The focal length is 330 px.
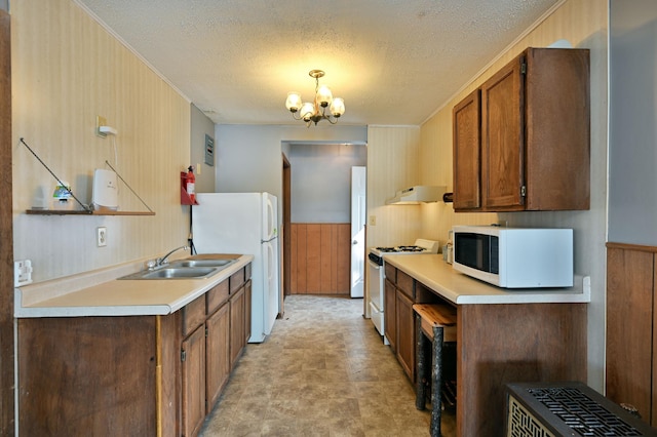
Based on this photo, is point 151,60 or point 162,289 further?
point 151,60

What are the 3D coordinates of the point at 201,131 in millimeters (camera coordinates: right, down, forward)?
(-1364, -933, 3598)

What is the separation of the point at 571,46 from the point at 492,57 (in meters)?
0.73

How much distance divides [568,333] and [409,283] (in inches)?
41.3

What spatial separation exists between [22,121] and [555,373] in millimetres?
2693

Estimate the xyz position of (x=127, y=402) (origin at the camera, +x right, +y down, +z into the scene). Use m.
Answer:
(-0.87, 0.80, 1.45)

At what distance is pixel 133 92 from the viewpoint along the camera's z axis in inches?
88.9

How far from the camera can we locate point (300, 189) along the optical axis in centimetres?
530

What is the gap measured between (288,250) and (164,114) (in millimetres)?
2926

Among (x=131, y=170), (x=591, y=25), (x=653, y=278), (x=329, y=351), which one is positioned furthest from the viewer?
(x=329, y=351)

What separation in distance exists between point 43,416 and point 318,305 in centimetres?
343

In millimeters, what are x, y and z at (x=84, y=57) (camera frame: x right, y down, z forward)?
(-1294, -853, 1774)

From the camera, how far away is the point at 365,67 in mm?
2484

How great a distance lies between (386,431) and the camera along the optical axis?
1.98 m

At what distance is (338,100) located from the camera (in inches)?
97.6

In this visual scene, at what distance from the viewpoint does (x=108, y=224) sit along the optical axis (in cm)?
198

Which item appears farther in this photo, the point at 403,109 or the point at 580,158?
the point at 403,109

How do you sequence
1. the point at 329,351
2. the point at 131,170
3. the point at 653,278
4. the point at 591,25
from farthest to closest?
the point at 329,351 → the point at 131,170 → the point at 591,25 → the point at 653,278

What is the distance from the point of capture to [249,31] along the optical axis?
6.57ft

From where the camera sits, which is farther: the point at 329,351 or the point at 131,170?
the point at 329,351

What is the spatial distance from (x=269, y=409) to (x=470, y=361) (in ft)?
4.41

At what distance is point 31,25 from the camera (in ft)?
4.76

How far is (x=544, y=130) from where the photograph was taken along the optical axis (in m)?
1.61
